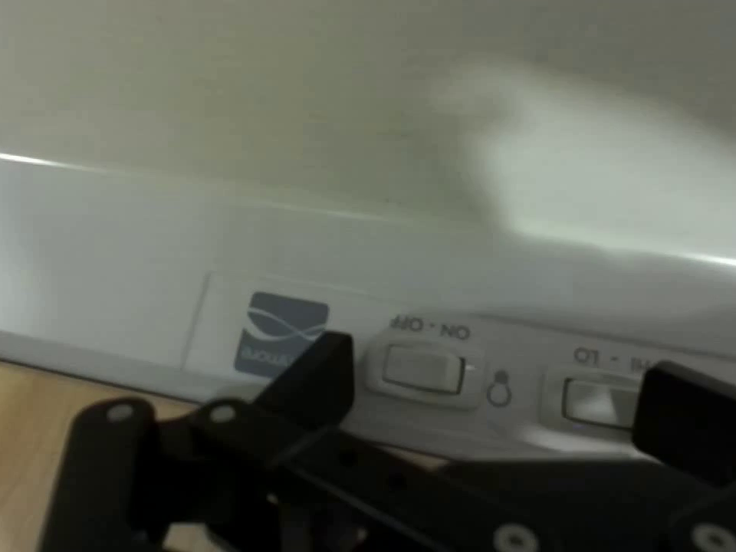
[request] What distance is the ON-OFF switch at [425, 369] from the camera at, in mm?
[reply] Around 146 mm.
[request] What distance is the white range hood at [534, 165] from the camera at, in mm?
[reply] Around 135 mm.
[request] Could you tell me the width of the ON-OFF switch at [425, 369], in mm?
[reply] 11 mm
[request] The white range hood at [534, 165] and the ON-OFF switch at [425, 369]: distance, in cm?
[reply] It's about 5.8 cm.
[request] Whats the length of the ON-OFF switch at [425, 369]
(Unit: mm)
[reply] My estimate is 20 mm.
